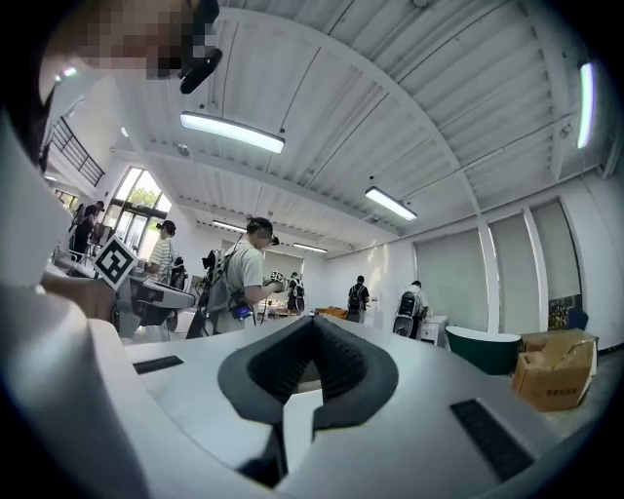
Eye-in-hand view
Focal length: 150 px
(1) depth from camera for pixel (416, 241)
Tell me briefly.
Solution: 3.22 m from the camera.
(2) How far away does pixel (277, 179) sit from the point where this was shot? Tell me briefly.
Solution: 2.27 m.
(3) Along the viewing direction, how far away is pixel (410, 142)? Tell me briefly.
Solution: Somewhere near 1.37 m.
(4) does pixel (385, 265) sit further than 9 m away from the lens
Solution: No
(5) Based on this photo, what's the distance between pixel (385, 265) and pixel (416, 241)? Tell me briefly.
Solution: Straight line: 1.07 m.
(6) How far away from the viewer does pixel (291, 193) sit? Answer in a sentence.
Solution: I'd say 2.37 m.
